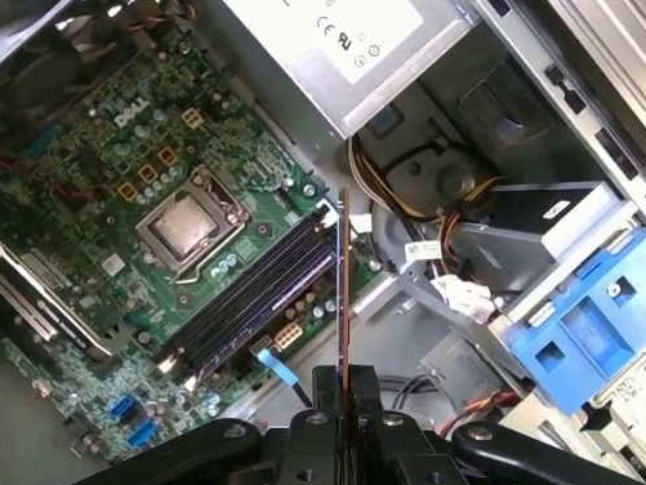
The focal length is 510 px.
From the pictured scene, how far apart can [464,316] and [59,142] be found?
28.7 cm

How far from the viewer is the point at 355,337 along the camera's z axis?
15.58 inches

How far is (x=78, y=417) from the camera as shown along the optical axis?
354 millimetres

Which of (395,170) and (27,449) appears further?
(395,170)

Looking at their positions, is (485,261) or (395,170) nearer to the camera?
(485,261)

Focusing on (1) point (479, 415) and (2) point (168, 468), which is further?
(1) point (479, 415)

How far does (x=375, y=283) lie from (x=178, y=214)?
15.2 centimetres

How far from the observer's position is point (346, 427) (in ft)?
0.440

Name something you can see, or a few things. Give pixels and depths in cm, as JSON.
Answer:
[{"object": "processor socket", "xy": [190, 223], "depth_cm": 35.3}]

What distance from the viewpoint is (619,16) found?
40.0 cm

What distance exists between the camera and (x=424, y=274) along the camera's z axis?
0.385 m

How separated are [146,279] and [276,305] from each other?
0.096m

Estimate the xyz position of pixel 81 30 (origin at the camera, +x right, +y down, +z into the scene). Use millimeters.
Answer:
(-116, -102, 236)

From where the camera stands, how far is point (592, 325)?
0.236m

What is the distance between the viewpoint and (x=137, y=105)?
346 millimetres

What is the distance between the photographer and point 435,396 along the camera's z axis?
0.403m

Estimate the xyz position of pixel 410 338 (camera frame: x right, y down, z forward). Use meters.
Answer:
(0.068, 0.074, 0.401)

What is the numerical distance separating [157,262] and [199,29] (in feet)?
0.532
